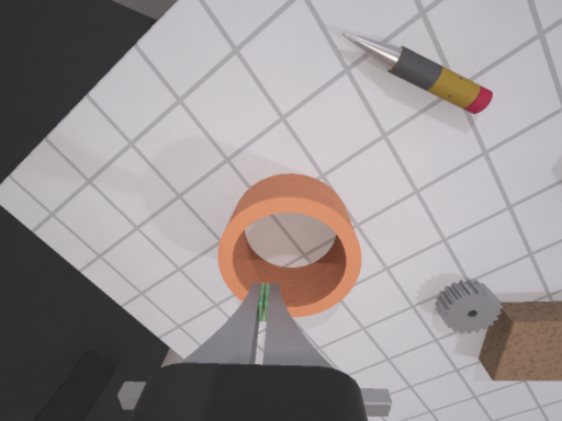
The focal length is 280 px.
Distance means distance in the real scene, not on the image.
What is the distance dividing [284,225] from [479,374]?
263 mm

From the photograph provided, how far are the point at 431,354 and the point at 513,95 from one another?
24.1 cm

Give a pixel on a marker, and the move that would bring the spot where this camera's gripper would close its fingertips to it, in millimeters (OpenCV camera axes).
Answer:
(426, 74), offset (95, -128, 2)

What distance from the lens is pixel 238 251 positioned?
20.9 cm

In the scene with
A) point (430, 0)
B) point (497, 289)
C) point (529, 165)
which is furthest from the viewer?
point (497, 289)

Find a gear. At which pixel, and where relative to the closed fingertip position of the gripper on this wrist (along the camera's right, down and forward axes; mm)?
[468, 306], offset (165, 33, 70)

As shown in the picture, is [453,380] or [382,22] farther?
[453,380]

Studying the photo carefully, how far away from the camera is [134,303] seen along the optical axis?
0.274 m

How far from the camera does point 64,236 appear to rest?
246mm

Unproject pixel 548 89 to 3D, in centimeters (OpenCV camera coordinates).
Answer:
(17.0, -7.7, 17.9)

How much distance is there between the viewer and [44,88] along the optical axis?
1.031 meters

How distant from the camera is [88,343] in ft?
5.247

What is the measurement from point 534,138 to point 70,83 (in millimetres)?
1316

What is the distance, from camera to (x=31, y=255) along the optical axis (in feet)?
4.456

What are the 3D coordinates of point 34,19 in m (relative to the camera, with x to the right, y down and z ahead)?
(-0.825, -0.641, 0.940)

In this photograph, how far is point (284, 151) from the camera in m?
0.204

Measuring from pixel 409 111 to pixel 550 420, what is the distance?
392 mm

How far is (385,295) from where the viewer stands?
0.833ft

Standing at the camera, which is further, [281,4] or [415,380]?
[415,380]
